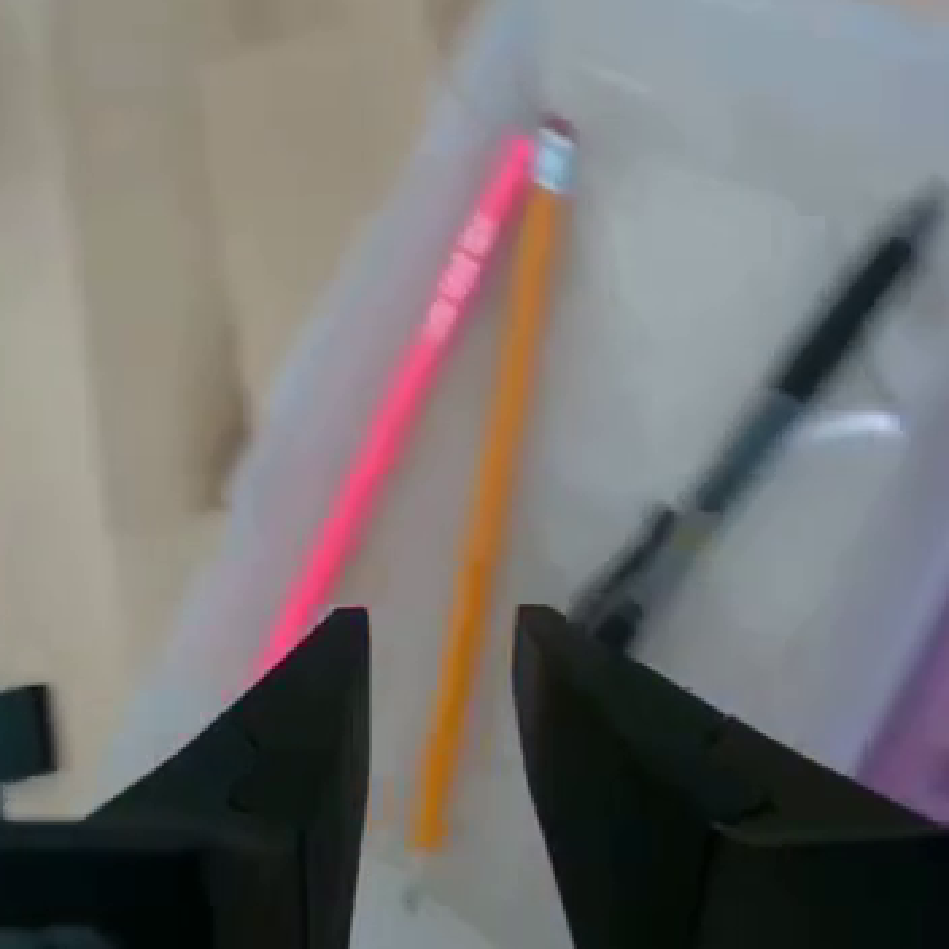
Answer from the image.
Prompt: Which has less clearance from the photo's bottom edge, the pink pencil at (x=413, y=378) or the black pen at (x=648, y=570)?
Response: the black pen

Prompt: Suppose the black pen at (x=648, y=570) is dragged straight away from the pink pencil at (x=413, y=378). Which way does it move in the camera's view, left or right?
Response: right

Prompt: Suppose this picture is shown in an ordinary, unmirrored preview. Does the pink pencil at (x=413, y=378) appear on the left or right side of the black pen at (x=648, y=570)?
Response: left

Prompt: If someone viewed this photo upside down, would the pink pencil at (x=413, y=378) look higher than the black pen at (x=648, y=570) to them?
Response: no

